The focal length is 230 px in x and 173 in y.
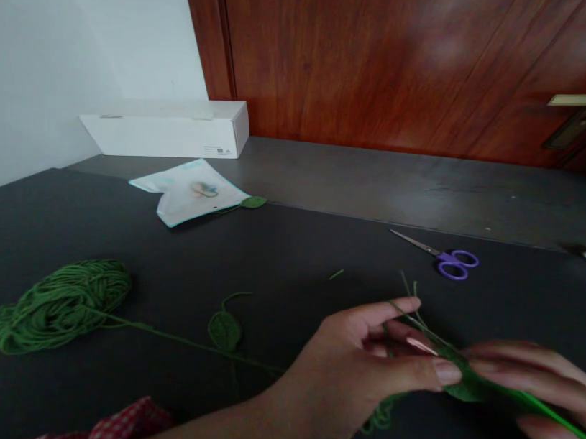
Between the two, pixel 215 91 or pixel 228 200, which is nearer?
pixel 228 200

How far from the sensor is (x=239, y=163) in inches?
22.54

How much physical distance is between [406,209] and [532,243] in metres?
0.190

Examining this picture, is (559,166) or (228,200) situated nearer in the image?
(228,200)

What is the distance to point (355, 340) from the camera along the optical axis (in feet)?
0.566

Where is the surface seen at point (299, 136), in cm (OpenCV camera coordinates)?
(1.9, -35.8, 70.8)

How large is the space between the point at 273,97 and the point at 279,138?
0.161 metres

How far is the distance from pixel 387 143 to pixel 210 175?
527mm

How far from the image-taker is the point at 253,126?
72.3 cm

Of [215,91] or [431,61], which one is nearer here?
[431,61]

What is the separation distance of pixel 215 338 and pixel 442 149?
2.535 ft

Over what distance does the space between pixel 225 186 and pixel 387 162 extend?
447mm

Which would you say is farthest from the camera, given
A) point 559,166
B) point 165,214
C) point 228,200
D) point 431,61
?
point 559,166

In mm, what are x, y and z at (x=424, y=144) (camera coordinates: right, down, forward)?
(377, -285, 639)

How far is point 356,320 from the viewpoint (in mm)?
185

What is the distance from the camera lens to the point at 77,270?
0.812 ft

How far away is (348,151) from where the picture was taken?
2.184 feet

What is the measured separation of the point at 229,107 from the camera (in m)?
0.549

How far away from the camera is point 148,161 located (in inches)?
21.12

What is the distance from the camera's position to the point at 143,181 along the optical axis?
0.381m

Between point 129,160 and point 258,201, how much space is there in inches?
15.14

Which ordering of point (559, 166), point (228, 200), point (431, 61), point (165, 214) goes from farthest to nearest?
point (559, 166), point (431, 61), point (228, 200), point (165, 214)

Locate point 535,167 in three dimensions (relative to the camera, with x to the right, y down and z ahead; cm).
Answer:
(65.6, -18.9, 61.9)
